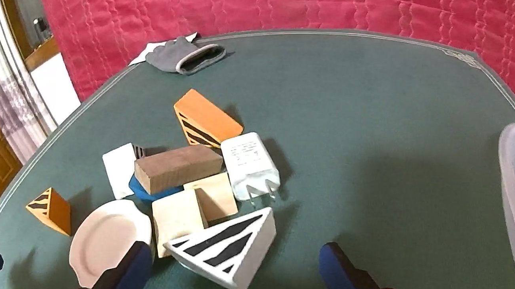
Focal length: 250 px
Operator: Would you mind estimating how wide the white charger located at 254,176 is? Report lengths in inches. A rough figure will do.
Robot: To grasp the white charger located at 254,176, the gripper must open about 1 in.
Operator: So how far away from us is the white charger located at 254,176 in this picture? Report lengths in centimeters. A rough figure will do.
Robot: The depth of the white charger located at 254,176 is 15 cm.
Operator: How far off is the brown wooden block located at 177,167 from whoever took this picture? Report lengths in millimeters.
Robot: The estimated depth of the brown wooden block located at 177,167 from the camera is 157 mm.
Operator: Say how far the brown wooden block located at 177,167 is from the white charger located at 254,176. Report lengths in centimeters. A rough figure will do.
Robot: In the real scene, the brown wooden block located at 177,167 and the white charger located at 254,176 are separated by 5 cm, point to point.
